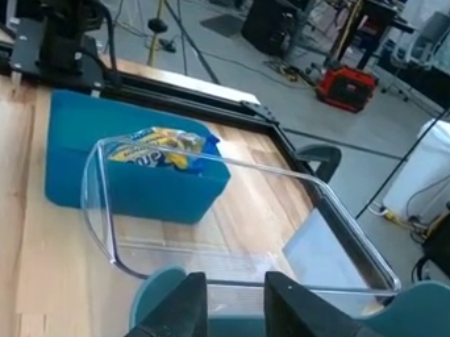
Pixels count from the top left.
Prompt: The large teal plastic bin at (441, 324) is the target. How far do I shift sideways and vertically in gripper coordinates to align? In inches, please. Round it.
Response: right: 7, then down: 5

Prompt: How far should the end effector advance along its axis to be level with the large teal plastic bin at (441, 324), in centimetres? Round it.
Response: 18

